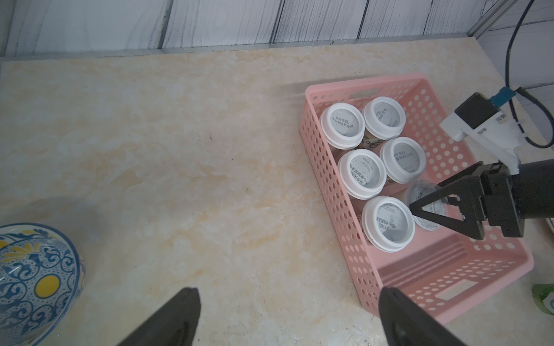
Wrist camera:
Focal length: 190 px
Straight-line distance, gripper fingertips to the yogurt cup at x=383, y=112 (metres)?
Distance is 0.317 metres.
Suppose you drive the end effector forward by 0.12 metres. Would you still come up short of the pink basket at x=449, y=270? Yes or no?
Yes.
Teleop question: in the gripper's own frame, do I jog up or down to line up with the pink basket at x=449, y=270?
The gripper should go down.
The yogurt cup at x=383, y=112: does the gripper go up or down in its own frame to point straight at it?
You'd move up.
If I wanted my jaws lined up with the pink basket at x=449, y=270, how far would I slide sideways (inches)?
Probably 10.8 inches to the right.
